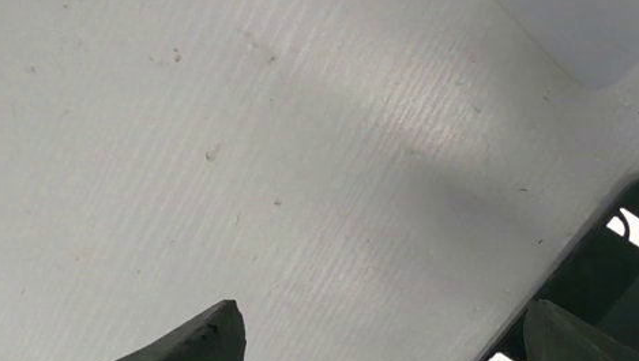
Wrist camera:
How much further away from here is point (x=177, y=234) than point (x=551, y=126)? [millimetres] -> 55 millimetres
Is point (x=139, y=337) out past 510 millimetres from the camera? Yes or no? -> no
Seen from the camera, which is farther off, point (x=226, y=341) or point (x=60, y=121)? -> point (x=60, y=121)
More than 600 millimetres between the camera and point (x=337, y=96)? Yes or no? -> no
